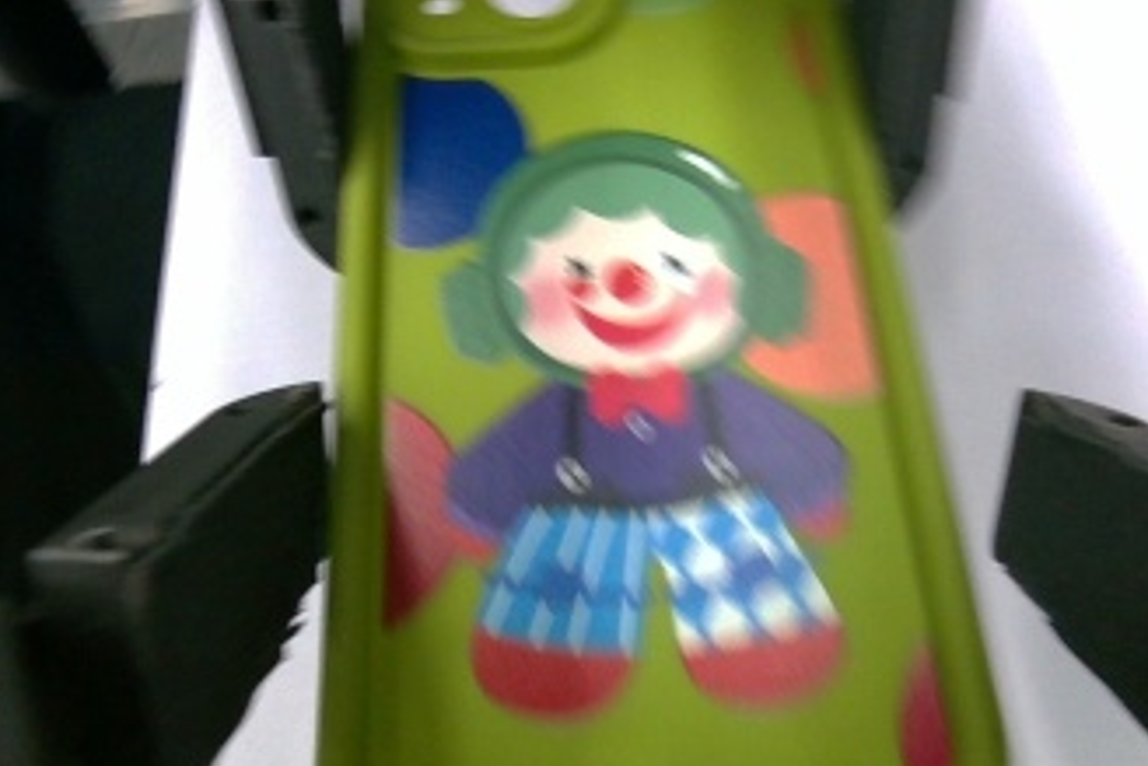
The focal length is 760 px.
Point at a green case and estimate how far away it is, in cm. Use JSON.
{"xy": [652, 589], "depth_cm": 7.6}
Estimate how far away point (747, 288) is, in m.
0.088
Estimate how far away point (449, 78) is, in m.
0.100
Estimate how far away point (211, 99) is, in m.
0.213
